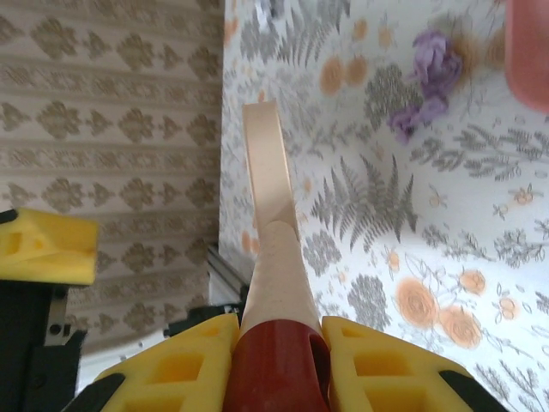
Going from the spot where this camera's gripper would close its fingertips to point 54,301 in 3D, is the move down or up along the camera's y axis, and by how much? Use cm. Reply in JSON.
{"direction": "down", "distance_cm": 1.9}

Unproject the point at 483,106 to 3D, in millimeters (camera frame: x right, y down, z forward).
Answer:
(144, -70, 231)

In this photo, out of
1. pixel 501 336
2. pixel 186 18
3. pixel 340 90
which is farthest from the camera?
pixel 186 18

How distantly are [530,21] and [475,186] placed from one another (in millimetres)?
104

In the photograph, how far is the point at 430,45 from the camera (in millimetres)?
230

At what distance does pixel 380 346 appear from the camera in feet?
0.24

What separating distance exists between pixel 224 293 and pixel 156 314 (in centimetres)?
18.7

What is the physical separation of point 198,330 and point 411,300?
25.5 centimetres

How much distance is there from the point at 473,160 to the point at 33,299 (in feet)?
0.96

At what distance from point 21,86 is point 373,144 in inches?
24.30

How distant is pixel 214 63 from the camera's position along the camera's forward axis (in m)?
0.73

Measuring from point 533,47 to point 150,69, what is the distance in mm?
655

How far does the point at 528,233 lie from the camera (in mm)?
210

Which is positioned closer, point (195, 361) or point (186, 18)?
point (195, 361)

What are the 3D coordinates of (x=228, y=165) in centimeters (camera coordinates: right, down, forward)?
(-9.6, -8.0, 66.5)

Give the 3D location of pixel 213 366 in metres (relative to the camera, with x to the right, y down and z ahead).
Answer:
(-0.013, 0.033, 0.069)

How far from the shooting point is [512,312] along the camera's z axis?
0.22 m

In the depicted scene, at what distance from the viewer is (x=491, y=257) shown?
0.23 meters

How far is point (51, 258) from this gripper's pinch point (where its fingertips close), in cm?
10.7

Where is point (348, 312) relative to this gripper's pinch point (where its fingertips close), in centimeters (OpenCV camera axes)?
(7.7, 8.1, 27.3)

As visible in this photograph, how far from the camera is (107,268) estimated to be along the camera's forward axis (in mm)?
703

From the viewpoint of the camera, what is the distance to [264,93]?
51.8 centimetres

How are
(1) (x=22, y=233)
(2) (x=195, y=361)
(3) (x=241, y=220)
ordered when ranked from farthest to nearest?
(3) (x=241, y=220) → (1) (x=22, y=233) → (2) (x=195, y=361)

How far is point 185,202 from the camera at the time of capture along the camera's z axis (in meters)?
0.76

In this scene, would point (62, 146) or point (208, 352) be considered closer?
point (208, 352)

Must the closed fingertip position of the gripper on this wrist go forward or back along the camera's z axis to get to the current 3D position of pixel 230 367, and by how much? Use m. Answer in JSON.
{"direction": "back", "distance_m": 0.017}
